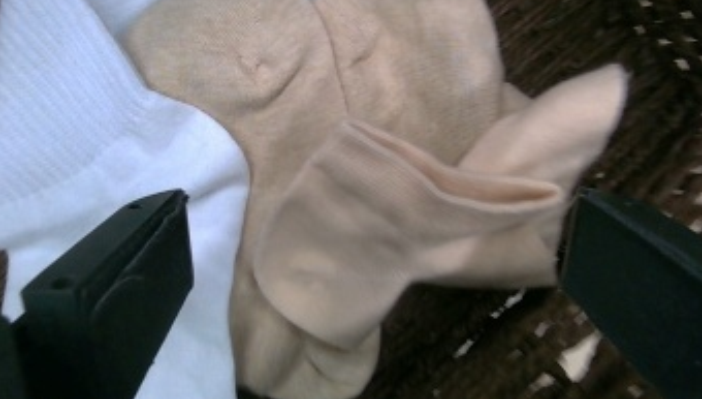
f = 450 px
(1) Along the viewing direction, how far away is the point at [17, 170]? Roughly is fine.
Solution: I'd estimate 0.14 m.
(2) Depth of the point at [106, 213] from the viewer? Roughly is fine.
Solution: The camera is 0.15 m from the point at [106, 213].
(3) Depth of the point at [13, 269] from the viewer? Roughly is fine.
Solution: Somewhere near 0.15 m.
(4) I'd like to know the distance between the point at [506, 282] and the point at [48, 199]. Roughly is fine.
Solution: 0.15 m
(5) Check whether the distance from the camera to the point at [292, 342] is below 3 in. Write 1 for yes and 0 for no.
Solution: 0
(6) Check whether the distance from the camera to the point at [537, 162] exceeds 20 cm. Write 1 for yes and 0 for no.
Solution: 0
